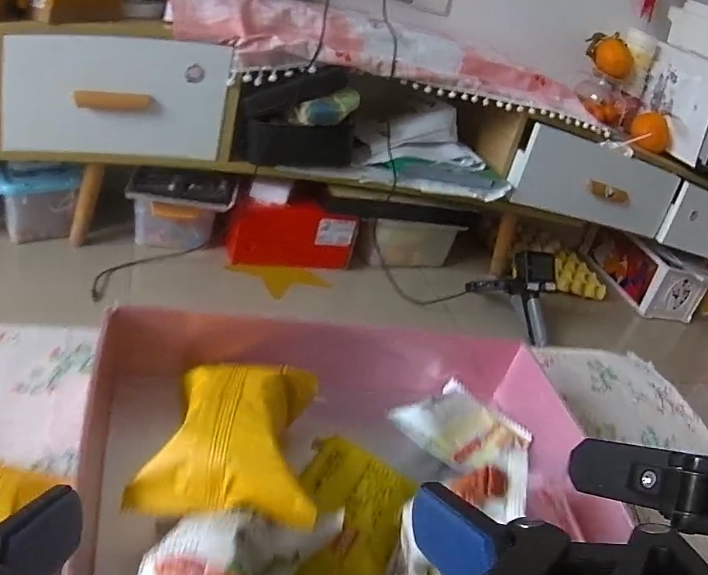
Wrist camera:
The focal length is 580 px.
I need to know which is nearer the camera, the spot at pixel (194, 112) or the spot at pixel (16, 442).
(A) the spot at pixel (194, 112) (B) the spot at pixel (16, 442)
Answer: B
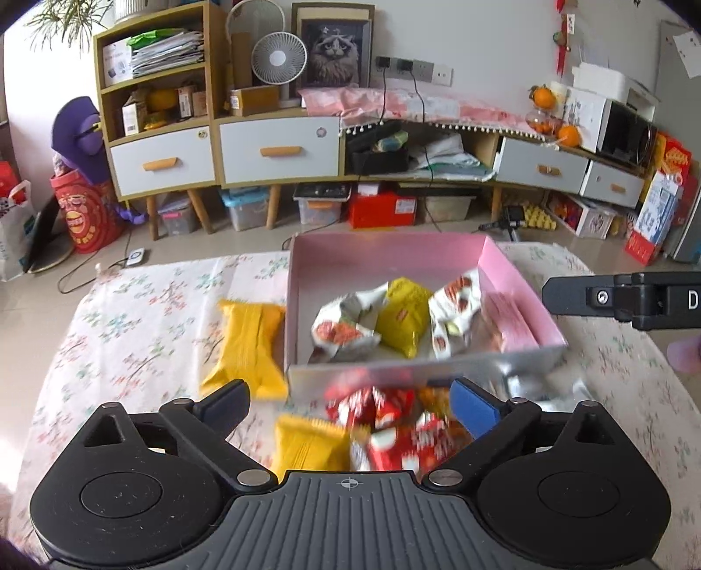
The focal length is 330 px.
I need to know which is nearer the camera, the spot at pixel (473, 88) or the spot at pixel (570, 380).
(A) the spot at pixel (473, 88) (B) the spot at pixel (570, 380)
Answer: B
